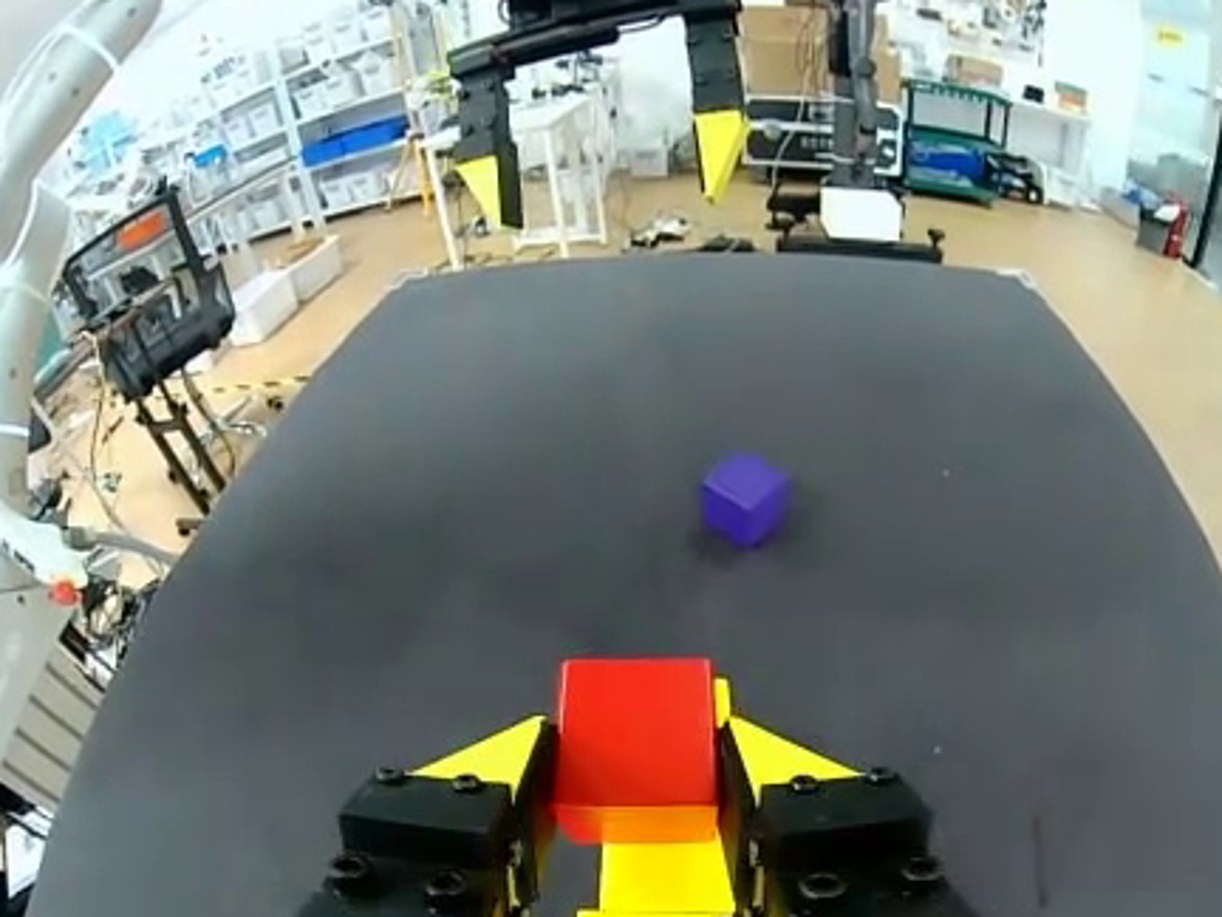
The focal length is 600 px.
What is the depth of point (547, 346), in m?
0.447
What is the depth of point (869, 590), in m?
0.269
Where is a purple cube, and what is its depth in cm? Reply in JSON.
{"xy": [742, 493], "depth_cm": 28.2}
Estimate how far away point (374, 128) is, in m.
3.216
